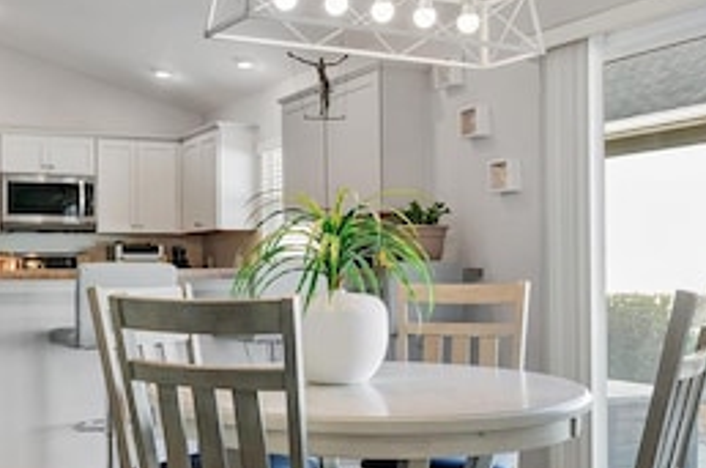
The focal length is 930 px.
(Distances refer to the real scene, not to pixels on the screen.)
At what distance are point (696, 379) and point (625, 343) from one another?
1.97 meters

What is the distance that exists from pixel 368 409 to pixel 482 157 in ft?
9.24

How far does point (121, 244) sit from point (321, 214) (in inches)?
204

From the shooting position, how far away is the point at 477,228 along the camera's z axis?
185 inches

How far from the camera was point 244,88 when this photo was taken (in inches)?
269

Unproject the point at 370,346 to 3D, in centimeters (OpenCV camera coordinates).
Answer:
(4, 29, 246)

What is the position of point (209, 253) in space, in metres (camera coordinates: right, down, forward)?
(-1.18, 0.16, 7.49)

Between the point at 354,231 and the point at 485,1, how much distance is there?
107 cm

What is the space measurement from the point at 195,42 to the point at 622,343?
3.38 meters

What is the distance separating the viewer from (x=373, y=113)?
4.93 meters

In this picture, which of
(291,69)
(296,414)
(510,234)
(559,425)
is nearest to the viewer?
(296,414)

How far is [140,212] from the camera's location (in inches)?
288

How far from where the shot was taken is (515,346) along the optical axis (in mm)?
3157

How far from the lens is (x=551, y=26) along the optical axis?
14.0ft

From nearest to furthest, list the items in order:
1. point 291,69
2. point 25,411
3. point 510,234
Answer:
point 25,411 < point 510,234 < point 291,69

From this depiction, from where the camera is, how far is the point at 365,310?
96.4 inches

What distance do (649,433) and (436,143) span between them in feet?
9.87

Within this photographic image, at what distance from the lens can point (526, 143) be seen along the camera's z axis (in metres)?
4.41

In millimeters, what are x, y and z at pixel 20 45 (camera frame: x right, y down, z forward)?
(-2567, -1460, 6955)

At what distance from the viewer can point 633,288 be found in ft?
13.6

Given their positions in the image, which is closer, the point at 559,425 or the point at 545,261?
the point at 559,425

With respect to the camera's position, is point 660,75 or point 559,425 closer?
point 559,425

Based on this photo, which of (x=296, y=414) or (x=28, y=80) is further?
(x=28, y=80)
